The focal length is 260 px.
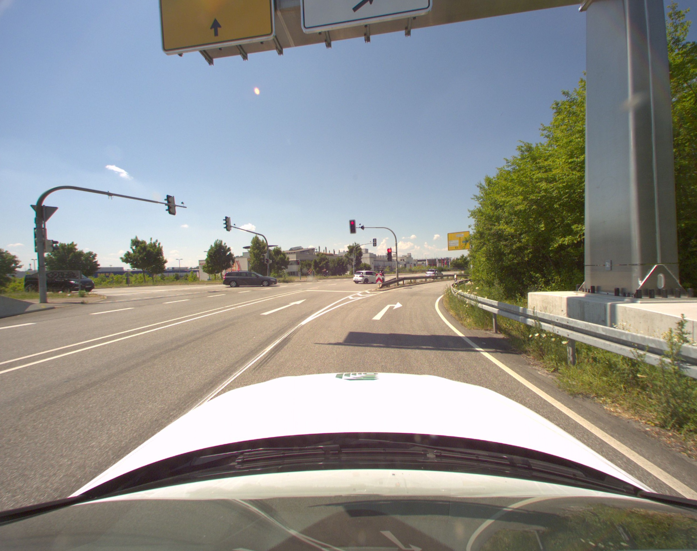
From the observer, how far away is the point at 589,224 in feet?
19.6

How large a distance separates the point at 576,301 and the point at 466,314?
2798 mm

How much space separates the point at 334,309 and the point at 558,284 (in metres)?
8.20

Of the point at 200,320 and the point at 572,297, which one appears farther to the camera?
the point at 200,320

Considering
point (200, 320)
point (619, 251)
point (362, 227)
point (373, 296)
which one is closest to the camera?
point (619, 251)

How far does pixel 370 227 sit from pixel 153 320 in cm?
2044

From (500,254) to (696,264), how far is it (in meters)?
6.23

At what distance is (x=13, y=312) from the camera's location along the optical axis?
870 cm

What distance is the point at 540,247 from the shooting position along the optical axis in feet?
34.4

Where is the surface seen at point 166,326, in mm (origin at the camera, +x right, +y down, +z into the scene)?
(-4973, 1381, 6920)

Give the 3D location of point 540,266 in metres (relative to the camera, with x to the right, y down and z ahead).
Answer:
(8.47, -0.35, 11.81)

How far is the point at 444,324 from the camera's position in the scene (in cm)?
765

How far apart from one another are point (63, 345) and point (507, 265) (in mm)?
14518

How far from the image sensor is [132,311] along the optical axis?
31.7ft

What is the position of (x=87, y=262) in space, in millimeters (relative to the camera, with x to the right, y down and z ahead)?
(-48107, -2052, 47247)

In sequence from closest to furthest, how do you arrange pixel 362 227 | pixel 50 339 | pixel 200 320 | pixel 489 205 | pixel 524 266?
pixel 50 339
pixel 200 320
pixel 524 266
pixel 489 205
pixel 362 227

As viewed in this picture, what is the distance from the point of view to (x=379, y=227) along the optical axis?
25465 mm

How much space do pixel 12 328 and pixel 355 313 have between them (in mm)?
9276

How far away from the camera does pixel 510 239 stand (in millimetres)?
11105

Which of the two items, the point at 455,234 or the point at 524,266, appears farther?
the point at 455,234

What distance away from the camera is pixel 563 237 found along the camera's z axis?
828 cm

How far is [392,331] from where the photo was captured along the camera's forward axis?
6.68 metres

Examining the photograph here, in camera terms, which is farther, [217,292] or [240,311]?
[217,292]
